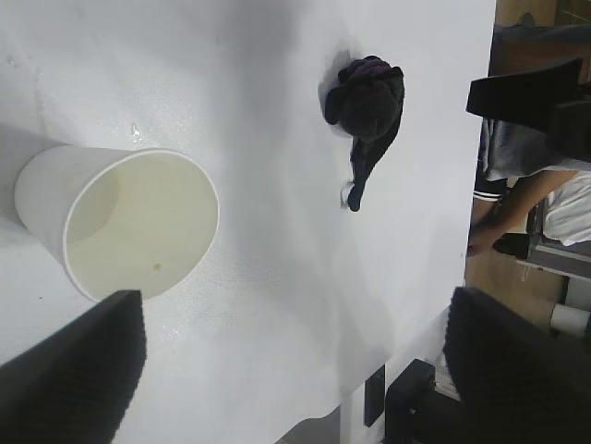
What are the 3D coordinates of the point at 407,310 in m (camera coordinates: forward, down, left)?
(0.615, 0.132, -0.137)

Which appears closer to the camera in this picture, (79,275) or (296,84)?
(79,275)

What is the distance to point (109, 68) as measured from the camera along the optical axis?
25.2 centimetres

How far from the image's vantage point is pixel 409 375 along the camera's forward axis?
634 mm

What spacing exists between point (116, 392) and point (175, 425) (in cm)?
26.6

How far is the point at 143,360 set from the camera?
123 millimetres

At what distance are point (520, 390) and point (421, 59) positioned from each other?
1.527 feet

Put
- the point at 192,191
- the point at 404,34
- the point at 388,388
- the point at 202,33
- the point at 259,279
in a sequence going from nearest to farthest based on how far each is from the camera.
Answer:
the point at 192,191 → the point at 202,33 → the point at 259,279 → the point at 404,34 → the point at 388,388

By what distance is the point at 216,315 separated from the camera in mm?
351

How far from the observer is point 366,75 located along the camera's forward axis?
381mm

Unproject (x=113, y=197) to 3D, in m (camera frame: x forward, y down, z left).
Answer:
(0.257, -0.006, 0.101)

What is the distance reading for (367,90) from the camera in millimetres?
379

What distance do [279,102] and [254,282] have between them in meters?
0.141

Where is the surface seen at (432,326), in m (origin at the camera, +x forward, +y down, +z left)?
(0.699, 0.173, -0.192)

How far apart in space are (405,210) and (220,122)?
29.8 cm

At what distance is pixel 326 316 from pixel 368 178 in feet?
0.469

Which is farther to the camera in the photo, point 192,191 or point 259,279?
point 259,279

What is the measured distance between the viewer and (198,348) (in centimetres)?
34.3

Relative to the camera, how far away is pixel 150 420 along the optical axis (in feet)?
1.058

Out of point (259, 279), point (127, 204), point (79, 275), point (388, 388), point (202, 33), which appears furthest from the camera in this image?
point (388, 388)

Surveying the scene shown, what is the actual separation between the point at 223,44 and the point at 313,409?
0.363 metres

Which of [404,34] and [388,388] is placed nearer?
[404,34]

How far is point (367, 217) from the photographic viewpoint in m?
0.488
